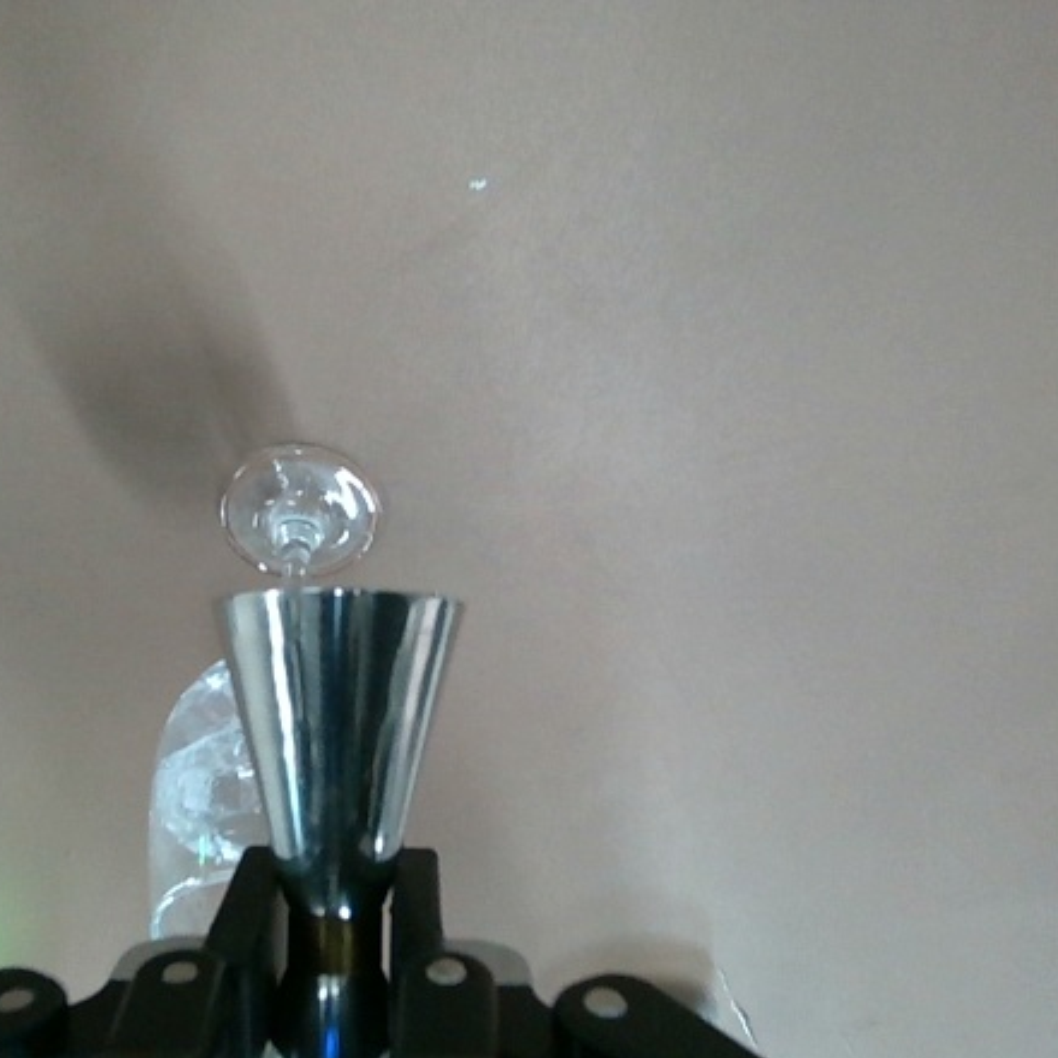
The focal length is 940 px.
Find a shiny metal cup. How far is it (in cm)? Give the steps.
Pixel: (335, 667)
Edge pixels: (341, 590), (341, 919)
Apparent span = 919 - 590 = 329 px
Actual span ~ 5.0 cm
Depth = focal length * actual span / apparent span = 940 * 5.0 / 329 = 14.3 cm
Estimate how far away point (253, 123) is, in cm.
30.3
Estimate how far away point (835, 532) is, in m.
0.421
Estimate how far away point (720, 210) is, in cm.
32.5
